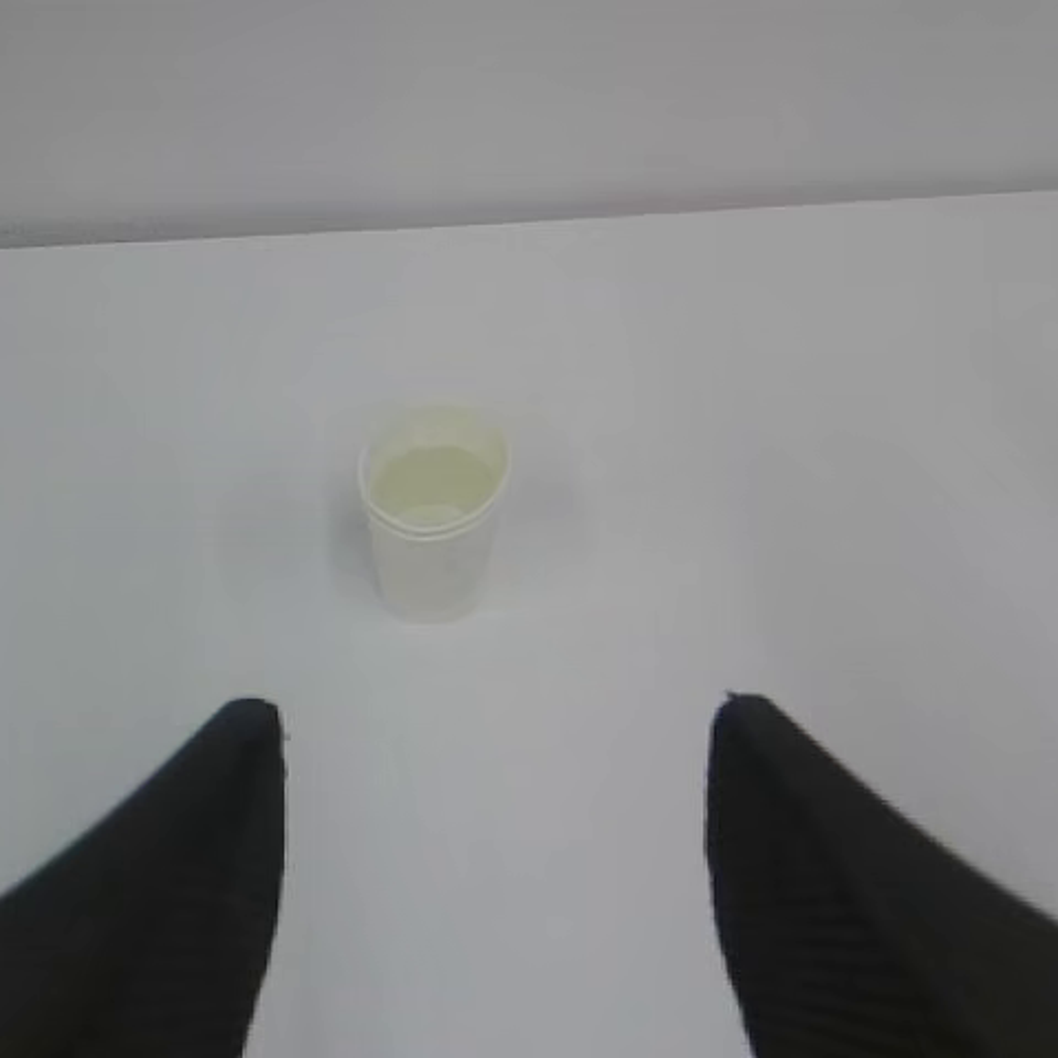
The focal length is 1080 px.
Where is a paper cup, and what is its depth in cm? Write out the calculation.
Position in the image: (435, 472)
Edges: (434, 408), (434, 620)
Apparent span = 620 − 408 = 212 px
Physical span ≈ 10.1 cm
Distance = focal length × physical span ÷ apparent span = 1080 × 10.1 ÷ 212 = 51.5 cm
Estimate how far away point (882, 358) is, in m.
0.665
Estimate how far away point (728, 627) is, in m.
0.531
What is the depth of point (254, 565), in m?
0.544
